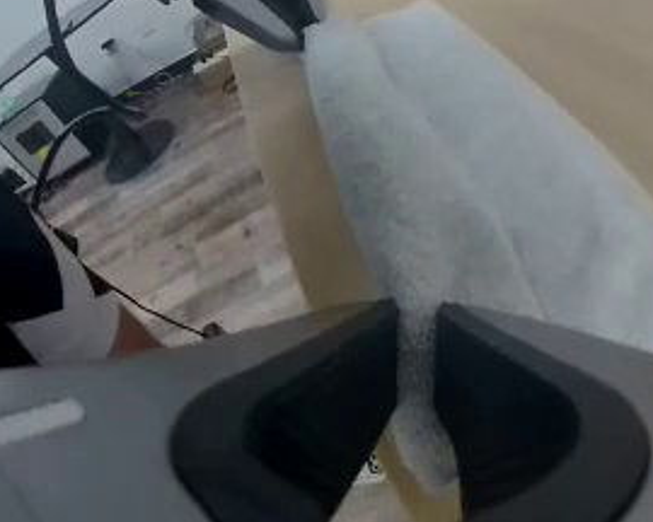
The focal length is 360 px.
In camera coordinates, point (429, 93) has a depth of 19.2 cm.
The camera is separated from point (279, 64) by 28.1 cm.
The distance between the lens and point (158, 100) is 205.7 cm.
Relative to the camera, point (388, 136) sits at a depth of 15.5 cm.
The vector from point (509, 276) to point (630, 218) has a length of 5.8 cm.
